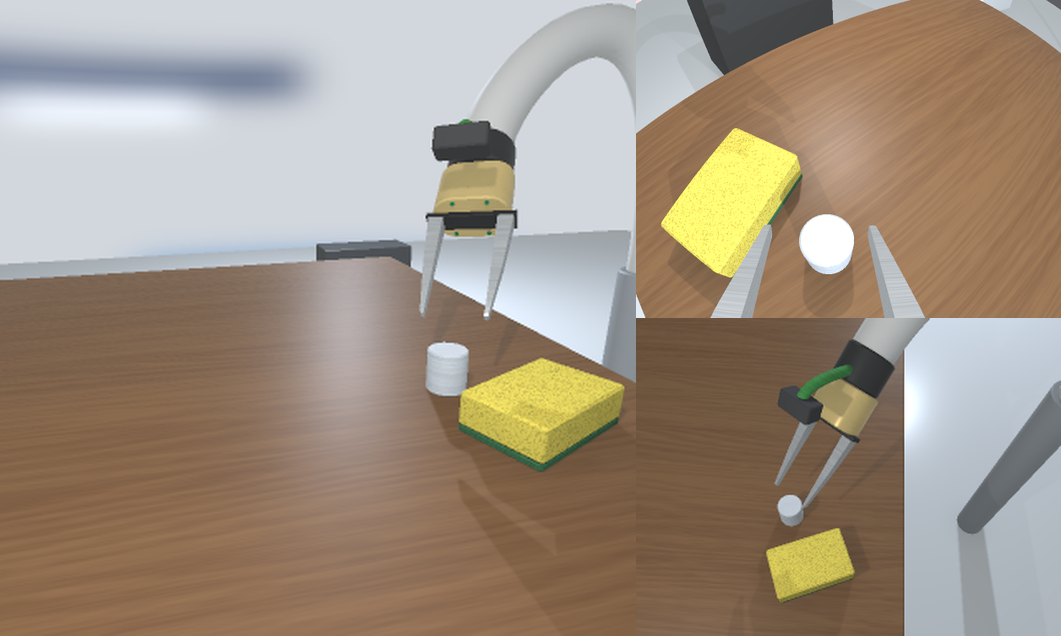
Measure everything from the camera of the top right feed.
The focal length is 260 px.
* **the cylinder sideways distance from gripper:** Right 0.2 inches.
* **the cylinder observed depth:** 6.8 inches.
